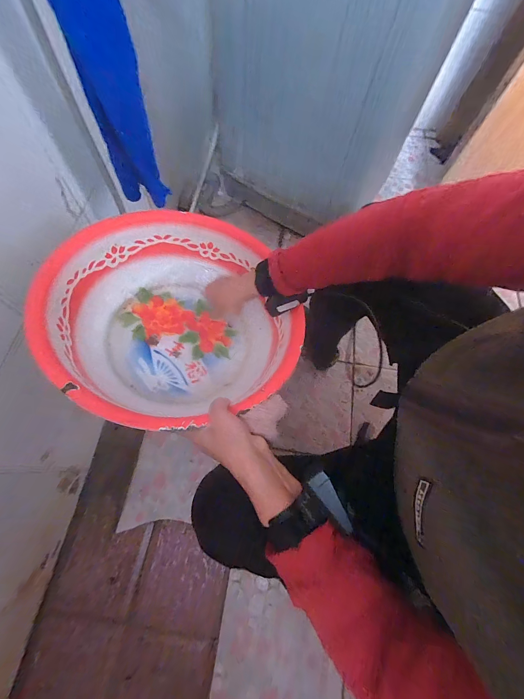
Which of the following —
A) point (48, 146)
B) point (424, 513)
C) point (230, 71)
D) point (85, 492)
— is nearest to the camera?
point (424, 513)

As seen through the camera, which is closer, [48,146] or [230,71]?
[48,146]

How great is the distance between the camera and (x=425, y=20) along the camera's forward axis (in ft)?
2.29

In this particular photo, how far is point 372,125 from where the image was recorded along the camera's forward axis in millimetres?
1013

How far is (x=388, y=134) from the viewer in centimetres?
103.9

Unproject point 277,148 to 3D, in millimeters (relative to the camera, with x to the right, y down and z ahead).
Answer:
(58, -769, 1101)

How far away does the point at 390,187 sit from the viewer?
1.24 m

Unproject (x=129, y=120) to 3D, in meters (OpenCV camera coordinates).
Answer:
(-0.241, -0.417, 0.521)

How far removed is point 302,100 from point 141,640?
1.56 metres

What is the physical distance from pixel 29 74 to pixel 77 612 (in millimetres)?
1036

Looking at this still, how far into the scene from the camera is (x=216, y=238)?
0.54 m

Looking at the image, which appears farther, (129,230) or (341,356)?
(341,356)

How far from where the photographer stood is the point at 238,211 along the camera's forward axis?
3.694 feet

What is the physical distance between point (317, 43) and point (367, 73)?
17.4 centimetres

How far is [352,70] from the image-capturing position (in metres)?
0.84

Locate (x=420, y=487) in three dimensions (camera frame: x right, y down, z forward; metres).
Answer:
(0.125, 0.109, 0.227)

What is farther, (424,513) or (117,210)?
(117,210)

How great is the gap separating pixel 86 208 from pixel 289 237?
2.375 feet

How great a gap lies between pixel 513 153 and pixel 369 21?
0.64 meters

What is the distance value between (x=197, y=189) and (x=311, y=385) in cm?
85.2

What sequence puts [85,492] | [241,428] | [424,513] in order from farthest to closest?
[85,492] > [241,428] > [424,513]

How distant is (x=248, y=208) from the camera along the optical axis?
1113 mm

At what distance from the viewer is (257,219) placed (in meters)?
1.12
